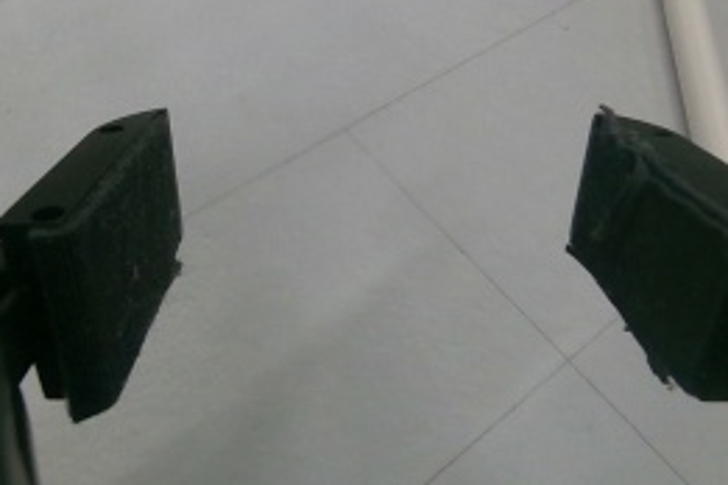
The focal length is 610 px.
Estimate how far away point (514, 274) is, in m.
0.160
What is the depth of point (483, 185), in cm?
17.6
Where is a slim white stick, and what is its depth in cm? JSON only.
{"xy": [687, 23], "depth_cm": 21.5}
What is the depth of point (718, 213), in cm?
7.6
